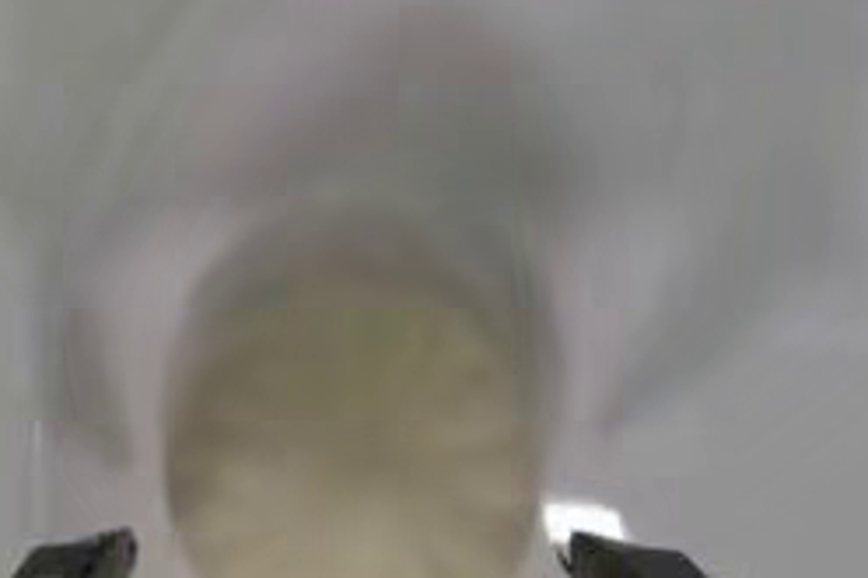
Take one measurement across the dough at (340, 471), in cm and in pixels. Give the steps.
Real span ≈ 7.4 cm
Opposite edges: (169, 471), (533, 471)
Apparent span = 533 - 169 = 364 px
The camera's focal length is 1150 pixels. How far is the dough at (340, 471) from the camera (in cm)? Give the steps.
Distance = focal length · real span / apparent span = 1150 · 7.4 / 364 = 23.4 cm
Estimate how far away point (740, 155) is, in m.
0.26
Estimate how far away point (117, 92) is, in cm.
26.9
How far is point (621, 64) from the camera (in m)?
0.25
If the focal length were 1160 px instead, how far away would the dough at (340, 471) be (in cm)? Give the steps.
Distance = focal length · real span / apparent span = 1160 · 7.4 / 364 = 23.6 cm
